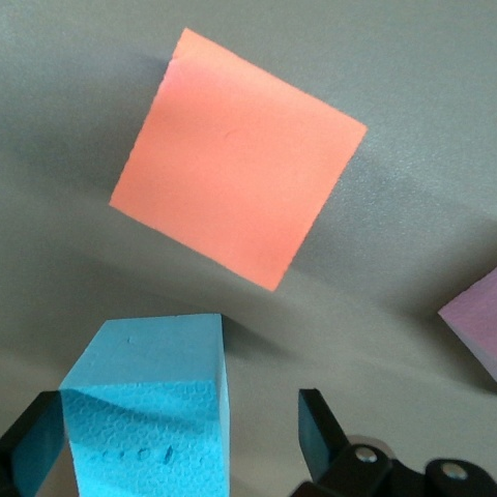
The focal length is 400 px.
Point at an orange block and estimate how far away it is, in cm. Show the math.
Pixel: (238, 159)
Endpoints: (147, 116), (320, 210)
Apparent size = √((320 - 147)² + (210 - 116)²) = 197 px
Real size ≈ 6.1 cm
Distance from the camera = focal length × real size / apparent size = 400 × 6.1 / 197 = 12.4 cm
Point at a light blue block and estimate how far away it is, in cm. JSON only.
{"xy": [146, 408], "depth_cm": 13.7}
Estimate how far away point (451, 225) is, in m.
0.181
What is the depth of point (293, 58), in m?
0.168
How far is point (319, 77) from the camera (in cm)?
17.0
